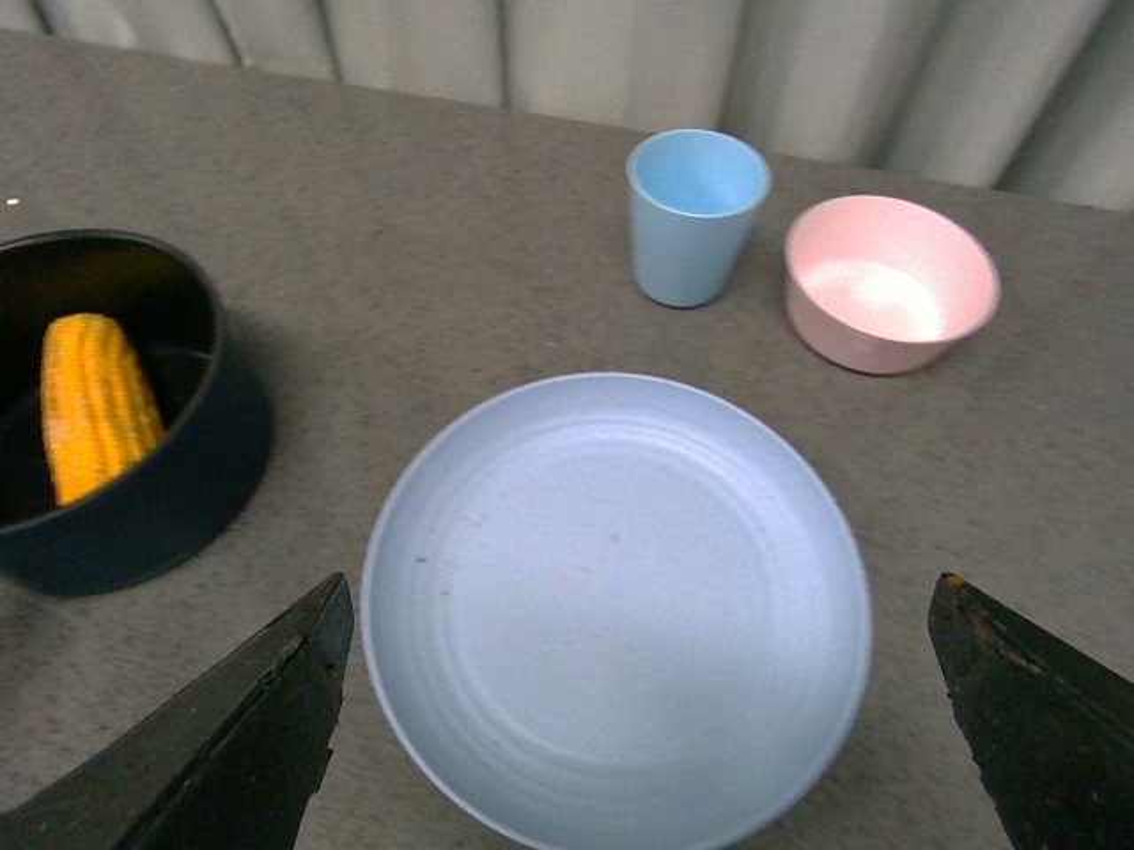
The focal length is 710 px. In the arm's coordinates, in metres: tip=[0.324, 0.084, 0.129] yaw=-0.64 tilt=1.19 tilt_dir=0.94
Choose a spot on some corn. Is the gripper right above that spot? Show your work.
Corn: pixel (100, 411)
Going straight down, the gripper lands at: (587, 835)
Gap right in the image ≈ -0.240 m
Gap up in the image ≈ 0.174 m
Image right, in the arm's axes = (cos(yaw), sin(yaw)) = (cos(-0.64), sin(-0.64)) = (0.802, -0.597)
Image up, in the arm's axes = (-sin(yaw), cos(yaw)) = (0.597, 0.802)
Move = gap right × image right + gap up × image up = -0.240 × (0.802, -0.597) + 0.174 × (0.597, 0.802) = (-0.089, 0.283) m
Goal = tip + move = (0.324, 0.084) + (-0.089, 0.283) = (0.235, 0.367) m
Distance to move = √((-0.089)² + 0.283²) = 0.297 m
Lined up (within 0.02 m)? 0.297 ≥ 0.02, so no
